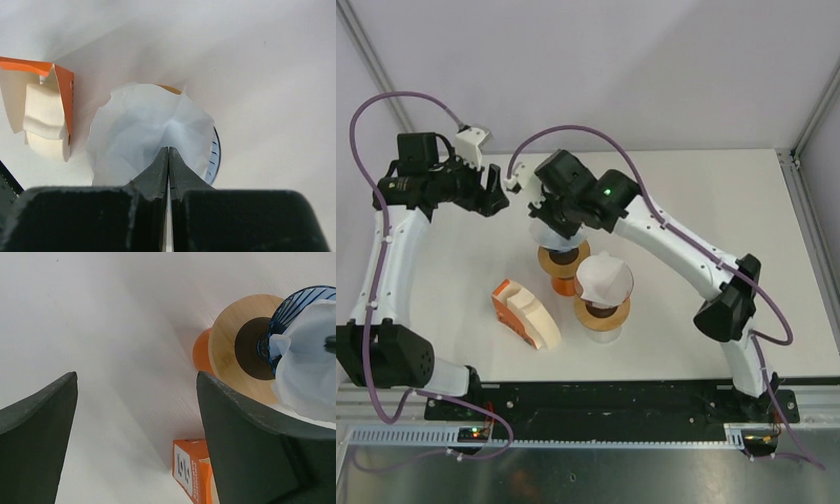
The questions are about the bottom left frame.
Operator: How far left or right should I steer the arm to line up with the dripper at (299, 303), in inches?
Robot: Close to 5.0 in to the right.
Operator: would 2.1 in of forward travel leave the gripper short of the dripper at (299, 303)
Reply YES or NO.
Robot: YES
